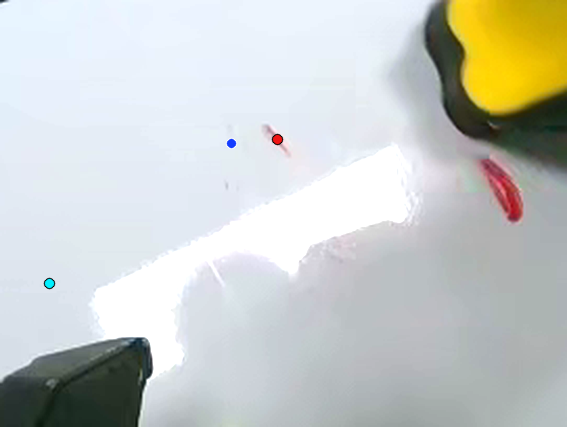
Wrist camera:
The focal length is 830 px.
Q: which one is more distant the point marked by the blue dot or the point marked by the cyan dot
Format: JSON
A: {"estimate": "point marked by the blue dot"}
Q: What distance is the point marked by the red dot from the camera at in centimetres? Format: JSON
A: {"estimate_cm": 17.4}
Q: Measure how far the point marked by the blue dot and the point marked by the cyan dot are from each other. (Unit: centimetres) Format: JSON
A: {"estimate_cm": 4.7}
